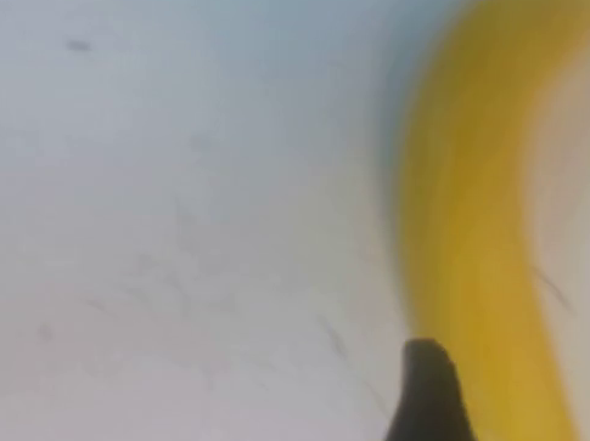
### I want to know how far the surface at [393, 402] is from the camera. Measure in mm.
216mm

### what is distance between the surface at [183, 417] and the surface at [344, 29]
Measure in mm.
129mm

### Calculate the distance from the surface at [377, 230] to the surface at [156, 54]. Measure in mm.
87mm

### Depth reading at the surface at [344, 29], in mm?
236mm

